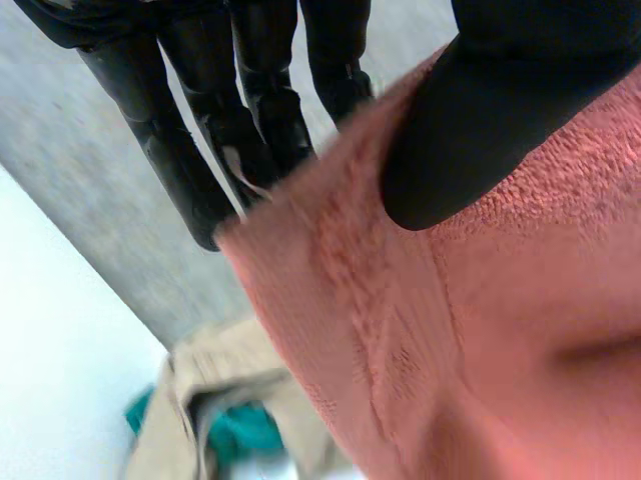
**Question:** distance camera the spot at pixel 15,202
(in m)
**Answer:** It's roughly 0.587 m from the lens.

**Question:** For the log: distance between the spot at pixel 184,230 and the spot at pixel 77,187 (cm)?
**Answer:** 18.0 cm

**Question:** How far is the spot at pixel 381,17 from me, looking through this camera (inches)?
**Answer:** 26.5 in or so.

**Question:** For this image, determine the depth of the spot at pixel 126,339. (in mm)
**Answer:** 622 mm.

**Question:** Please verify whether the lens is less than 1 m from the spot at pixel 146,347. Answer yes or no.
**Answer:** yes

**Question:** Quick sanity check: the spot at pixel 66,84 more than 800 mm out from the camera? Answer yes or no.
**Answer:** no

